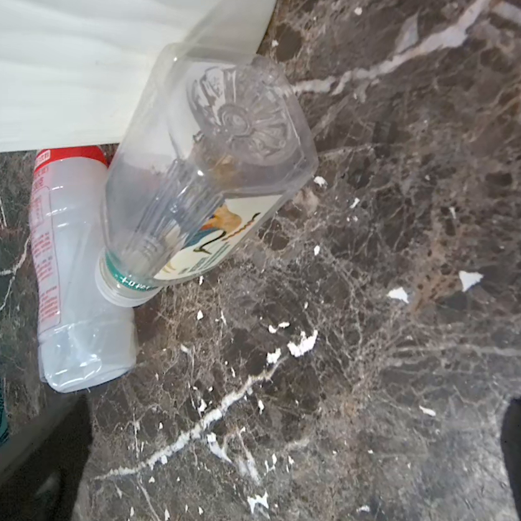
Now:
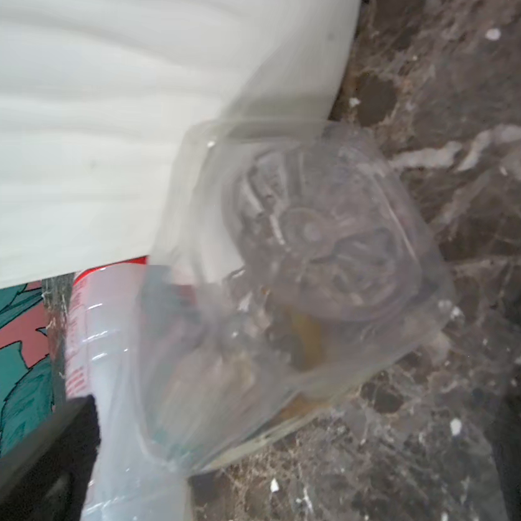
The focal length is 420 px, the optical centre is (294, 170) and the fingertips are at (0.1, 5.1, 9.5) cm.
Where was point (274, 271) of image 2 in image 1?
[214, 137]
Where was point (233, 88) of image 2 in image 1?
[192, 23]
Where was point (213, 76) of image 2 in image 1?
[180, 14]
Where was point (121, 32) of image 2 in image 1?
out of view
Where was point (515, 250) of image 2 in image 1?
[356, 143]
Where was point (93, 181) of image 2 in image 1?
[95, 74]
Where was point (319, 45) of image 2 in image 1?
[253, 0]
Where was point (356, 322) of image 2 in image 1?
[263, 166]
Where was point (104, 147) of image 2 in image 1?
[105, 52]
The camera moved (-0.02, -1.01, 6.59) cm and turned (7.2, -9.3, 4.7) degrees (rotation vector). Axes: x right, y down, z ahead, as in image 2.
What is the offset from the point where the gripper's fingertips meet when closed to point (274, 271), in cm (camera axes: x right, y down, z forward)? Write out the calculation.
In image 1: (214, 137)
Lens distortion: small, but non-square pixels can throw off triangulation
Estimated depth ≈ 8.8 cm
Right of the camera = (x - centre x) * depth / focal length = (274 - 294) * 8.8 / 420 = -0.4 cm
Down from the camera = (y - centre y) * depth / focal length = (271 - 170) * 8.8 / 420 = 2.1 cm
From the fingertips = (right, down, depth) - fingertips = (-0.4, 2.1, 8.8) - (0.1, 5.1, 9.5) = (-0.5, -3.0, -0.7) cm
Between the fingers? no
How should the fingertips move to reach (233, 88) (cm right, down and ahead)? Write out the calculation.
In image 1: (192, 23)
Lens distortion: small, but non-square pixels can throw off triangulation
Estimated depth ≈ 11.2 cm
Right of the camera ≈ -1.6 cm
Down from the camera ≈ -2.0 cm
From the fingertips = (right, down, depth) - fingertips = (-1.6, -2.0, 11.2) - (0.1, 5.1, 9.5) = (-1.7, -7.1, 1.7) cm
Between the fingers? no
